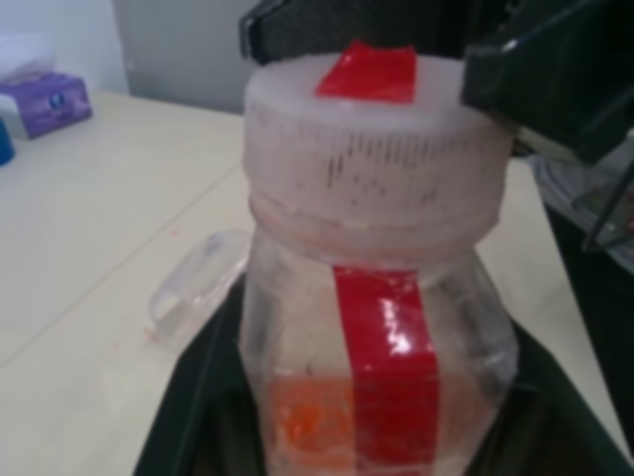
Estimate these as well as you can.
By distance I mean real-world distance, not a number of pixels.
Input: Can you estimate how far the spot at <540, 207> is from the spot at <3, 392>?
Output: 55.4cm.
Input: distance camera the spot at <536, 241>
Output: 39.8cm.
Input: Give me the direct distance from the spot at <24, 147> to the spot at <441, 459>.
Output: 65.4cm.
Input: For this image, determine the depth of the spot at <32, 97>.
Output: 54.2cm.
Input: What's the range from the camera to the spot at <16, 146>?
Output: 53.3cm.
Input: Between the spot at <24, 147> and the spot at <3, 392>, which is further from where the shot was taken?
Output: The spot at <24, 147>.
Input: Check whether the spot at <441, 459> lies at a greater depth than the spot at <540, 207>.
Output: No.
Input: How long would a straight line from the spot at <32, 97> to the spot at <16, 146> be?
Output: 7.3cm.
